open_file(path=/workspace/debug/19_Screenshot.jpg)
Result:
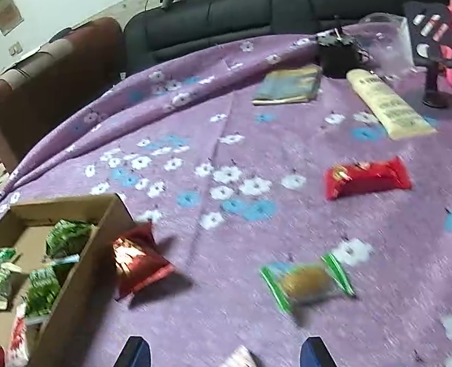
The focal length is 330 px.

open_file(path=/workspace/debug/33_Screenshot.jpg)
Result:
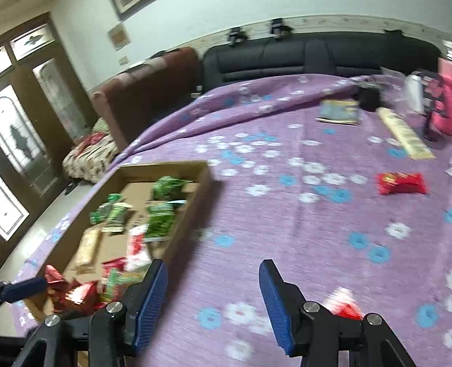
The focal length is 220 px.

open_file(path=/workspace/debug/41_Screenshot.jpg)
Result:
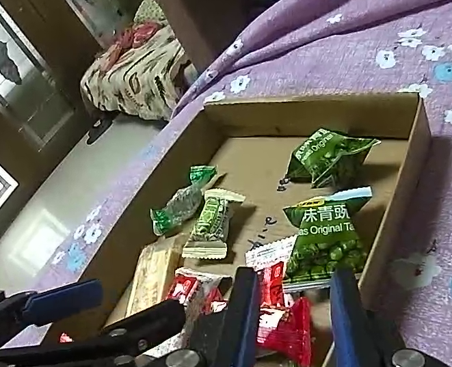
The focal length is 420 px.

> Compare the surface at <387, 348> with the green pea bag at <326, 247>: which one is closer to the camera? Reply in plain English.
The surface at <387, 348> is closer.
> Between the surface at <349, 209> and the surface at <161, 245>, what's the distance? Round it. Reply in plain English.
Around 15 cm, point to point.
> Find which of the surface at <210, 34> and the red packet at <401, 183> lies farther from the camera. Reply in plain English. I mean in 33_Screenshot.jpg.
It would be the surface at <210, 34>.
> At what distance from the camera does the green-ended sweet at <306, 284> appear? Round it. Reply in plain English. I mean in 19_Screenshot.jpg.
18 cm, roughly.
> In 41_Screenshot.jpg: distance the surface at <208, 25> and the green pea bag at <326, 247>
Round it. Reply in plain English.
The distance is about 128 cm.
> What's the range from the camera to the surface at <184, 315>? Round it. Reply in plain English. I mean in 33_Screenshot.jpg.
Somewhere near 18 cm.
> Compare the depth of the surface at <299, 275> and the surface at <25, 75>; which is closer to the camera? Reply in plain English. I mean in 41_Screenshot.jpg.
The surface at <299, 275> is closest.
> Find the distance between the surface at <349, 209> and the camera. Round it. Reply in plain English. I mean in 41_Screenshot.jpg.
Roughly 22 cm from the viewpoint.
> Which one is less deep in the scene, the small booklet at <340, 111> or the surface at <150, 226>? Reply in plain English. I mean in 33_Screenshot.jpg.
I'd say the surface at <150, 226>.
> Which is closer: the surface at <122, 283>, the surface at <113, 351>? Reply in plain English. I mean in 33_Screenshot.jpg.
That would be the surface at <113, 351>.
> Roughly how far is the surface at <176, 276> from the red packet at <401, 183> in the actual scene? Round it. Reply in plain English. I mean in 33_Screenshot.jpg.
Straight line: 29 cm.
